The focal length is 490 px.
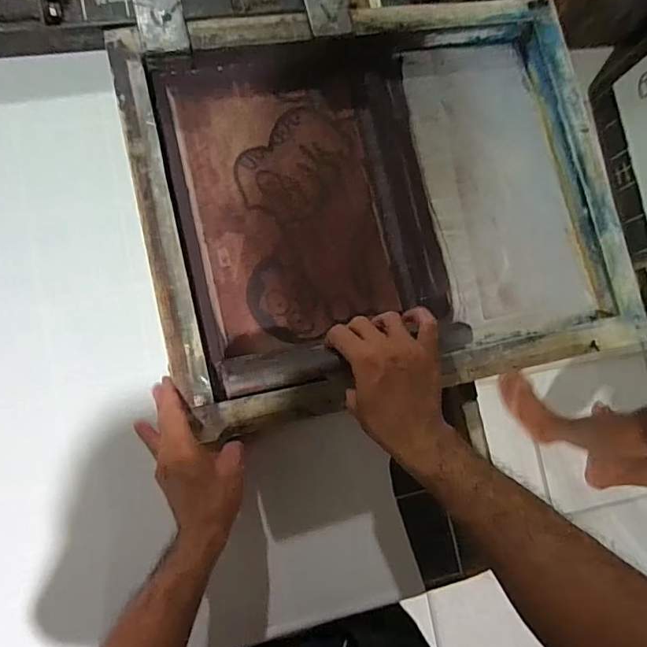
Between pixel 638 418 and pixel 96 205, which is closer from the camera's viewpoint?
pixel 96 205

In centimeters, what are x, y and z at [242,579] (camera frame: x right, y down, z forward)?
(-8.7, 27.7, 50.9)

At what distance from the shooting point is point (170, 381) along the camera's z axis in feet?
1.63

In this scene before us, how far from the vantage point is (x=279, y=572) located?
52.3 centimetres

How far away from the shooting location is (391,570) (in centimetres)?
54.3

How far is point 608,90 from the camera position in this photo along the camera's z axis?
4.967 feet

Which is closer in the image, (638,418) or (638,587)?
(638,587)

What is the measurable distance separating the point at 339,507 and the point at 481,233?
38.3 centimetres

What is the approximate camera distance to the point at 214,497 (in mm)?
437

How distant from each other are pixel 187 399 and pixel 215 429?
4.2cm

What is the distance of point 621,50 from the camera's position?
1510mm

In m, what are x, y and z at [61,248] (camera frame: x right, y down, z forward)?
(-0.294, -0.084, 0.540)

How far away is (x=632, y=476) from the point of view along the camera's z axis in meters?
1.18

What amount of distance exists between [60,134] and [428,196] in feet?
1.46

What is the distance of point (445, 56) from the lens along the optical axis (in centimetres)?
66.4

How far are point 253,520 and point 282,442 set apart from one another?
90 millimetres

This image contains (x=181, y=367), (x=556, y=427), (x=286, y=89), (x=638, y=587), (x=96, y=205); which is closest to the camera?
(x=638, y=587)

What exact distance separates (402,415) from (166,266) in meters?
0.29

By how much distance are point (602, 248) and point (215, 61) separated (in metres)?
0.53

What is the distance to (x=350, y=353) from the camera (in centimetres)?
43.6

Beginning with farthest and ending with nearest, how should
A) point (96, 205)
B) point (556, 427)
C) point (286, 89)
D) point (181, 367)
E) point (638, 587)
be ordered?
point (556, 427) → point (286, 89) → point (96, 205) → point (181, 367) → point (638, 587)

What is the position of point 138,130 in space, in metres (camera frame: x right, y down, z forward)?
(-0.203, -0.211, 0.536)
